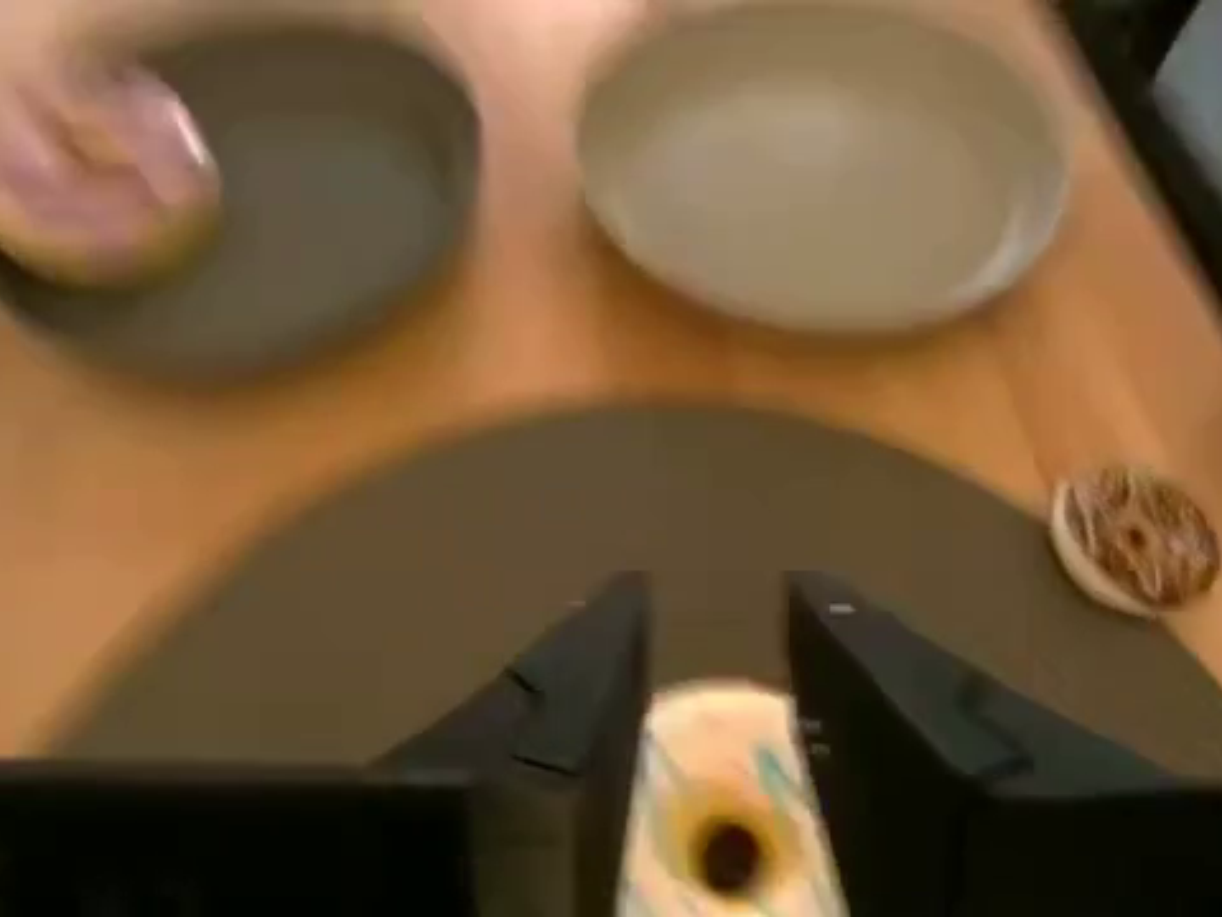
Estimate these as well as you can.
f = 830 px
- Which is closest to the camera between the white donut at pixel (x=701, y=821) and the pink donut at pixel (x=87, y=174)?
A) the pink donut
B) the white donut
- B) the white donut
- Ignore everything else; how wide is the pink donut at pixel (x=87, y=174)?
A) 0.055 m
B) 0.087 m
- B) 0.087 m
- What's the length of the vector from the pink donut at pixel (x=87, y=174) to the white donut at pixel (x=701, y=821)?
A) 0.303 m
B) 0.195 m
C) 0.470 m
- A) 0.303 m
